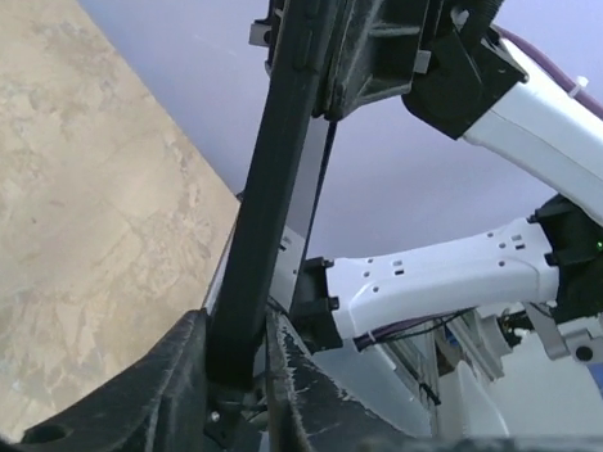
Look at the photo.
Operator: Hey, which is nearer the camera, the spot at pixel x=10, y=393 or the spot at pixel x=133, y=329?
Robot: spot at pixel x=10, y=393
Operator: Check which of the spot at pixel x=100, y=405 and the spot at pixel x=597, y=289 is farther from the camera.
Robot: spot at pixel x=597, y=289
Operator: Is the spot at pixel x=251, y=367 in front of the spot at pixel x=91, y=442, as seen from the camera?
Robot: Nope.
